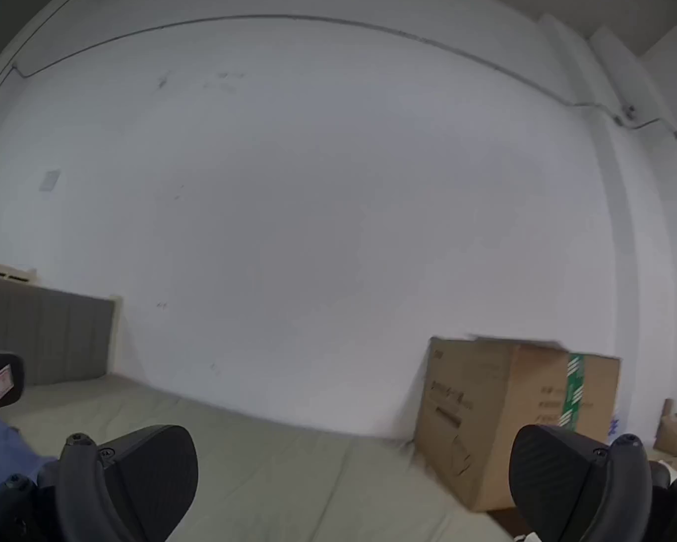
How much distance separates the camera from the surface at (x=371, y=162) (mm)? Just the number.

1355

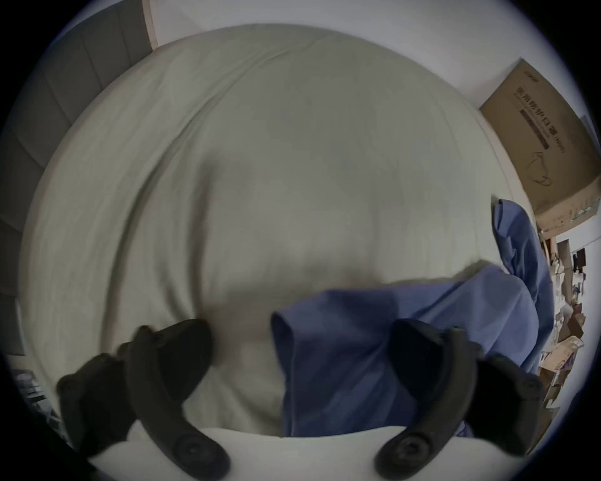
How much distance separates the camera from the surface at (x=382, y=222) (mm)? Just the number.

84

